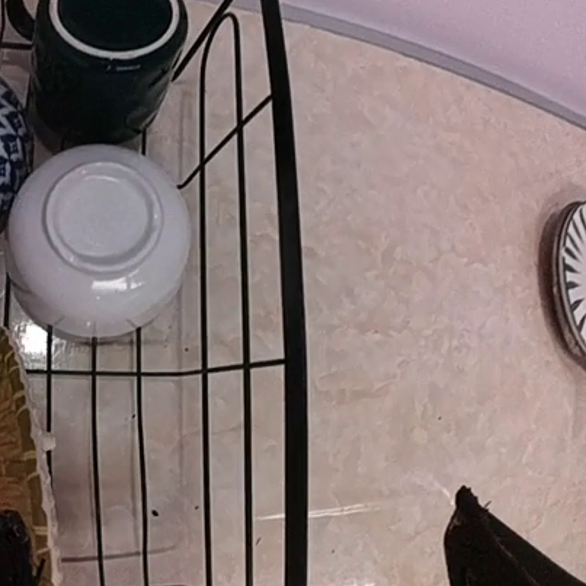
- Does the white bowl at pixel 99,231 measure less than 5 centimetres from side to side?
- no
- Estimate the real-world distance between the white bowl at pixel 99,231 and the dark mug at pixel 108,29. No need to be exact. Write numbers in words.
- ten centimetres
- Tell me: the rack or the dark mug at pixel 108,29, which is nearer the camera?
- the dark mug
